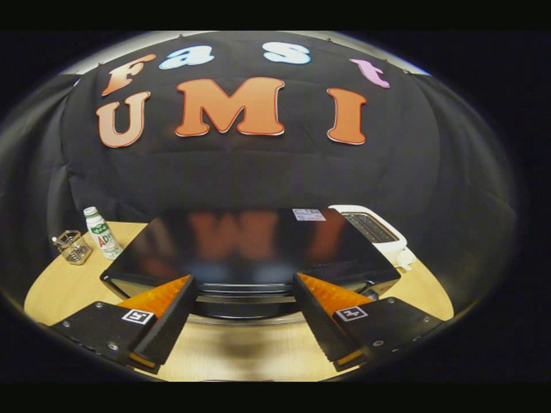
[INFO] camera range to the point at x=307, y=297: 0.117 m
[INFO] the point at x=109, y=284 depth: 0.130 m
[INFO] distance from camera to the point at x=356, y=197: 0.922 m
